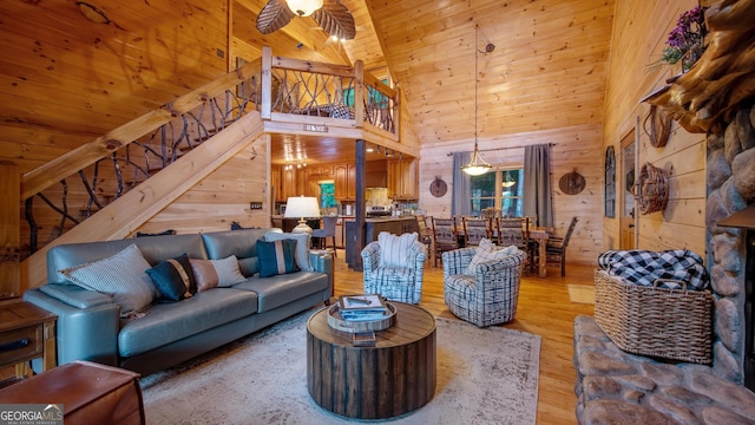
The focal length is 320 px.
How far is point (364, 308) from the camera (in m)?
2.062
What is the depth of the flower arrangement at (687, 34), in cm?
178.5
